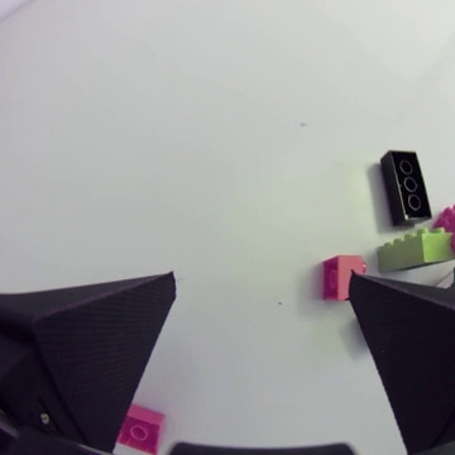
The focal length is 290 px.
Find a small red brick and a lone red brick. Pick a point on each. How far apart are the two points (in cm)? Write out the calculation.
Small red brick: pixel (343, 274), depth ≈ 18.4 cm
Lone red brick: pixel (142, 429), depth ≈ 14.6 cm
Gap across the image ≈ 18.0 cm
Depth gap = 18.4 - 14.6 = 3.8 cm
Total distance = √(gap across the image² + depth gap²) = √(18.0² + 3.8²) = 18.4 cm
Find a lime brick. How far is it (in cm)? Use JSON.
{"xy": [416, 248], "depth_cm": 17.0}
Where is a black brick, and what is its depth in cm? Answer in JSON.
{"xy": [406, 186], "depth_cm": 23.1}
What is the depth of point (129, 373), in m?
0.072
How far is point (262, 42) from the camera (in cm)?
28.2
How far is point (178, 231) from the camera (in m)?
0.213
